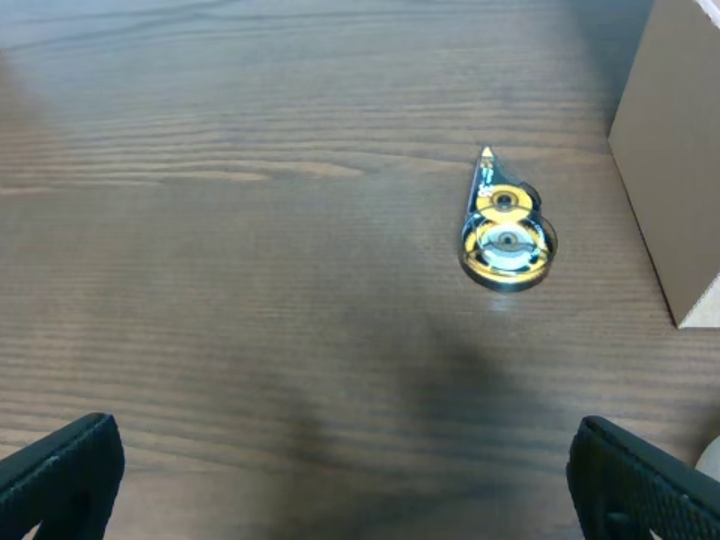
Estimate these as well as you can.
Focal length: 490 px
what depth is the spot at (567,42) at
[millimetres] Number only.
372
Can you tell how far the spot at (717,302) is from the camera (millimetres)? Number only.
199
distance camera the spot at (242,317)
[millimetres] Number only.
251
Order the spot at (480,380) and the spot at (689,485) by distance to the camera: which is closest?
spot at (689,485)
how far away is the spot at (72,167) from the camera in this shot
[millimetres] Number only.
345
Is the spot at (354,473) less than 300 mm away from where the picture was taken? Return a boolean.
True
